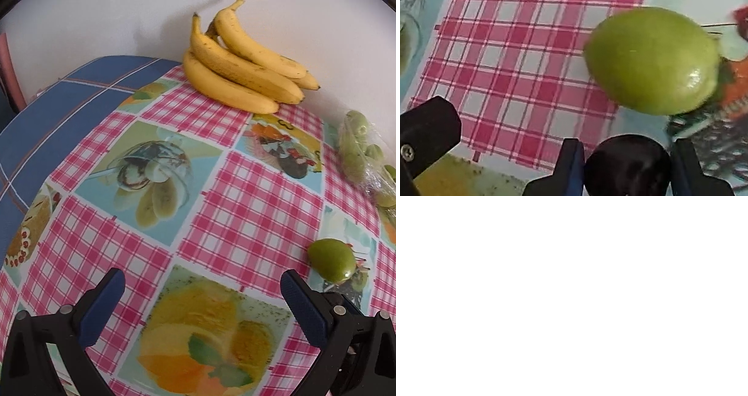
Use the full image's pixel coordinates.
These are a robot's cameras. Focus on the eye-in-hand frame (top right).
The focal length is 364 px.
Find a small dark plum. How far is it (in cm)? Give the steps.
Position in the image: (628, 175)
Edges: (586, 160), (667, 189)
Apparent size = √((667 − 586)² + (189 − 160)²) = 86 px
Real size ≈ 2.8 cm
Distance from the camera = focal length × real size / apparent size = 364 × 2.8 / 86 = 11.9 cm
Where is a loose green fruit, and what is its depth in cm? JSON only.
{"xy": [652, 59], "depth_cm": 12.0}
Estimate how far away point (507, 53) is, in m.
0.177
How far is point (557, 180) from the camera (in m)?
0.094
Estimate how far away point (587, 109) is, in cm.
15.3
